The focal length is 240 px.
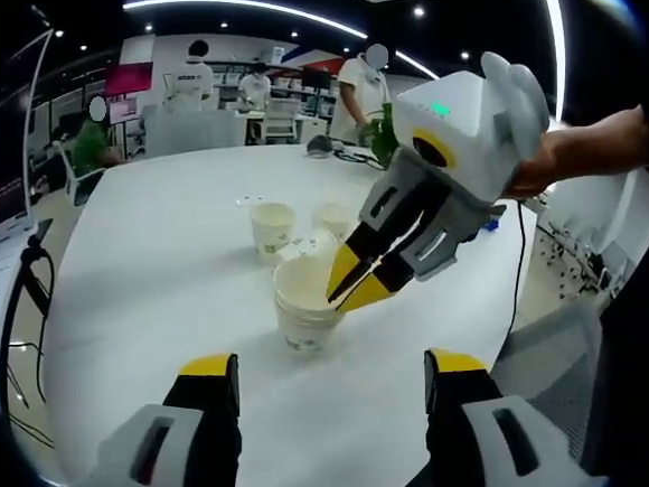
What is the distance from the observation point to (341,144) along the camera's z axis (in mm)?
1231

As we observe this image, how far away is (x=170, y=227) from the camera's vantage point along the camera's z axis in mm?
428

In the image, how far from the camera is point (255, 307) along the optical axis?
1.032 feet

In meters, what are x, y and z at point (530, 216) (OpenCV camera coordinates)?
(1.440, -0.196, 1.175)

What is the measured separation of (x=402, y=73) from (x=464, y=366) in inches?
261.75

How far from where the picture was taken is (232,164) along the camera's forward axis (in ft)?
2.67

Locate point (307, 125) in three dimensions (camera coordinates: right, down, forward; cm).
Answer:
(-25.9, -171.0, 314.4)

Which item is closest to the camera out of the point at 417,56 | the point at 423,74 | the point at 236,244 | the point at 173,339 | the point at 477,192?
the point at 477,192

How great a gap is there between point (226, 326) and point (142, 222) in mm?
361

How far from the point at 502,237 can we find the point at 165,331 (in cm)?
99.6

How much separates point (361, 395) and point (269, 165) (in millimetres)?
823

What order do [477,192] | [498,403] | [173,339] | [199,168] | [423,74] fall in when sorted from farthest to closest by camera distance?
[423,74] → [199,168] → [173,339] → [477,192] → [498,403]

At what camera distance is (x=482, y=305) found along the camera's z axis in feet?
1.25

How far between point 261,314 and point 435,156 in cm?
28.3

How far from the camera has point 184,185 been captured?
0.60m

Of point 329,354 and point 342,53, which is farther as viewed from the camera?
point 342,53

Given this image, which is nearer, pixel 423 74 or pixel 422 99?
pixel 422 99

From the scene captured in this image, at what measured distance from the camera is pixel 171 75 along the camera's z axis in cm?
133.5

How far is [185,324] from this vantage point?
0.865ft

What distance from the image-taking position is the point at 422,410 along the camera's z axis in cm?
21.4

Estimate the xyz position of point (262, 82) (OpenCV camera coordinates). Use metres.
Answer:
(-1.006, -2.581, 3.059)

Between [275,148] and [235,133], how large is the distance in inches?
8.65

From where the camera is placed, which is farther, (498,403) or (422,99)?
(422,99)
